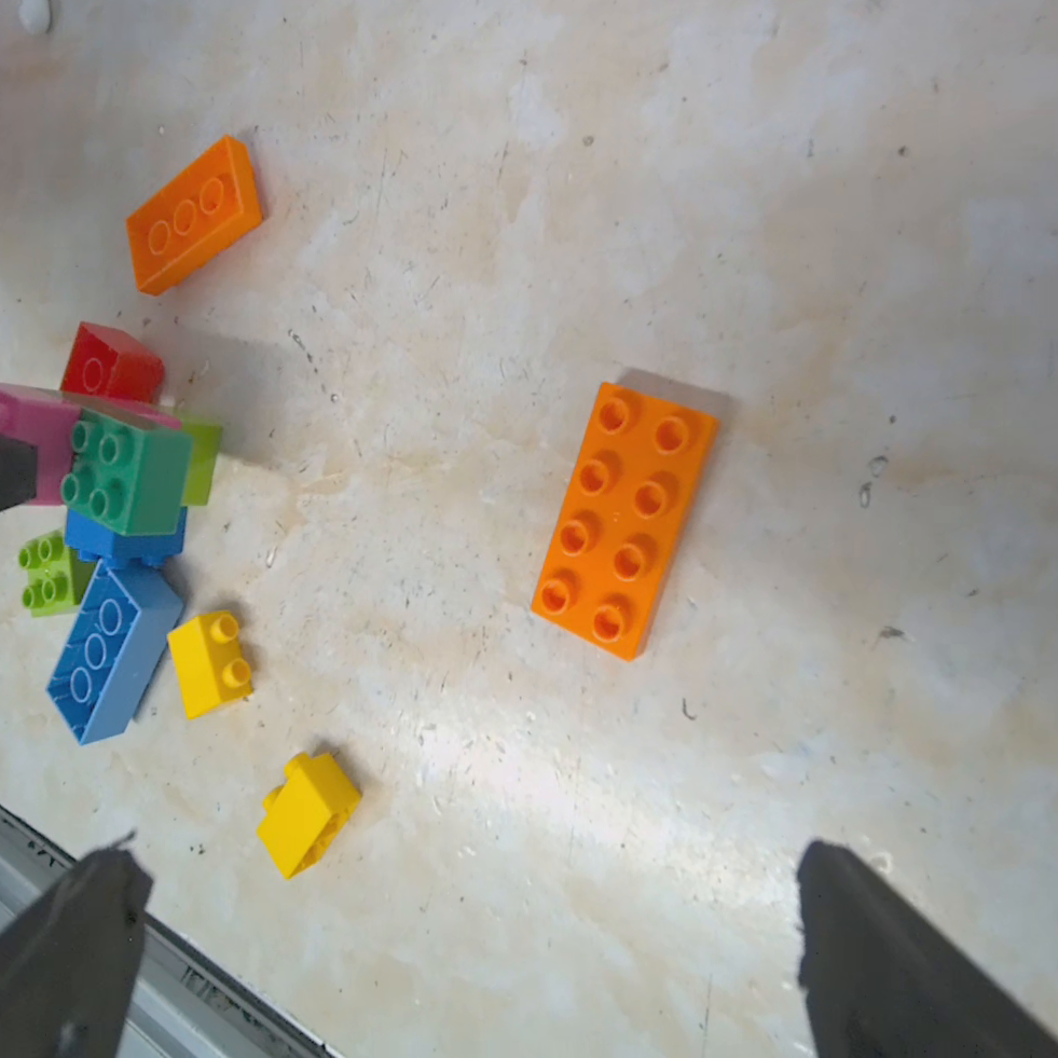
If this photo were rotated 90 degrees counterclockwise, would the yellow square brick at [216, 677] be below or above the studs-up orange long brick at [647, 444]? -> below
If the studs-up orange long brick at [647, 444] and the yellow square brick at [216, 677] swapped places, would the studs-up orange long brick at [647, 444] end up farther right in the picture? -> no
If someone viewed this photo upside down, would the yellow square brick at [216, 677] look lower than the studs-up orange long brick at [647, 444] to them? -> no
